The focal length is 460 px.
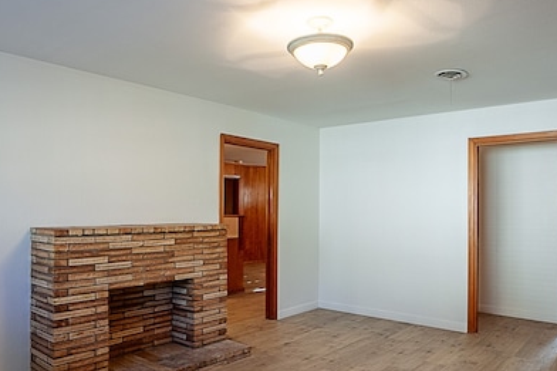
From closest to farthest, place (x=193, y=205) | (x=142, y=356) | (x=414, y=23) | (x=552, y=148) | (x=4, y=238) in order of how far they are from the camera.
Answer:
1. (x=414, y=23)
2. (x=4, y=238)
3. (x=142, y=356)
4. (x=193, y=205)
5. (x=552, y=148)

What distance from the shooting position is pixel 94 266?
10.2 feet

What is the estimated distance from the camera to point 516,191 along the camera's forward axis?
579 centimetres

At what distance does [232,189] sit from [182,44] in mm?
7895

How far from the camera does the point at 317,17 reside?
8.38 feet

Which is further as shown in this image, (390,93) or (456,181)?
(456,181)

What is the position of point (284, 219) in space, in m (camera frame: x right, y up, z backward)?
(0.07, -0.41, -5.52)

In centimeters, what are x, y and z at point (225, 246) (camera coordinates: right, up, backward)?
(-48, -55, -410)

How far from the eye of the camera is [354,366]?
12.3ft

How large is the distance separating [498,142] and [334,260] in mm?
2360

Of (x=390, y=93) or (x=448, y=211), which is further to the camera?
(x=448, y=211)

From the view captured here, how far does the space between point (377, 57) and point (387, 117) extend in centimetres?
220

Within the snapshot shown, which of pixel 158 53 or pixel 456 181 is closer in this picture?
pixel 158 53

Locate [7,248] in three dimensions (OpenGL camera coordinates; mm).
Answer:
(-1878, -435, -3139)

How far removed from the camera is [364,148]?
5702 mm

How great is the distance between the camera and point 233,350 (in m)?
3.85

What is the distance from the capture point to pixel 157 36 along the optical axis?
285 cm

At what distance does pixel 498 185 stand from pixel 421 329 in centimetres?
220

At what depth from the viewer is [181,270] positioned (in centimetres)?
372

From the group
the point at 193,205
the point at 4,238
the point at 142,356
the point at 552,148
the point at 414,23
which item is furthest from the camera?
the point at 552,148

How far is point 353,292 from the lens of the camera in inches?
225

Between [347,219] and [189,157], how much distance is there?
232cm

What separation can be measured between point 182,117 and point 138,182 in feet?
2.59
